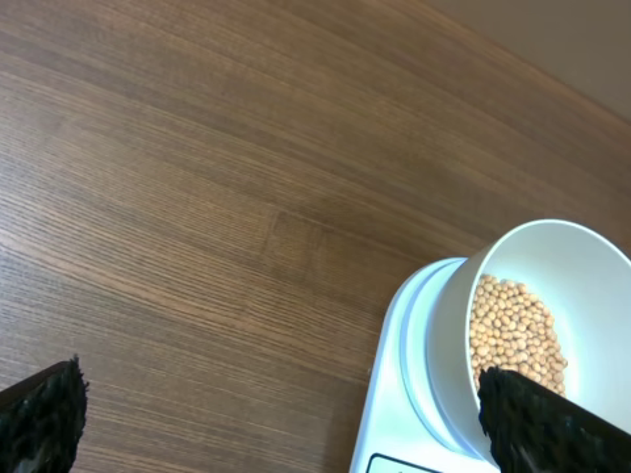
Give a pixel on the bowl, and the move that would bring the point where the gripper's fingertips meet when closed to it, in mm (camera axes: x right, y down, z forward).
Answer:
(576,334), offset (204, 40, 237)

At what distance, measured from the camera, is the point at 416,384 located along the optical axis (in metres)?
0.288

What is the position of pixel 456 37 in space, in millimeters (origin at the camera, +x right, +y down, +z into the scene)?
(148, -210, 456)

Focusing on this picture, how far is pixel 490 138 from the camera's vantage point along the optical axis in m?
0.432

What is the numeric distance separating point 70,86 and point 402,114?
0.904ft

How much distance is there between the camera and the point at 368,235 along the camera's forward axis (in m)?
0.349

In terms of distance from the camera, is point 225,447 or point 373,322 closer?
point 225,447

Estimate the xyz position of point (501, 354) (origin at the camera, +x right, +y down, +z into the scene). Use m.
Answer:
(0.132, 0.084, 0.310)

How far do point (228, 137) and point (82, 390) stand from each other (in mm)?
261

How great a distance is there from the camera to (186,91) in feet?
1.064

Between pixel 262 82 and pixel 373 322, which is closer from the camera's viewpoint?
pixel 373 322

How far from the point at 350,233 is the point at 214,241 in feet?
0.354

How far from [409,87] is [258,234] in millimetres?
216

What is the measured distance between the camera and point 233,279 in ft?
0.978

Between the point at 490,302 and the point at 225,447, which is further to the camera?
the point at 490,302

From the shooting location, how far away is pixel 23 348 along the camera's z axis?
0.788 feet

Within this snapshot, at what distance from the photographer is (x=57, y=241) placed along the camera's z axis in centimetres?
26.2

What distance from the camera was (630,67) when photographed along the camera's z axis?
1.525 feet
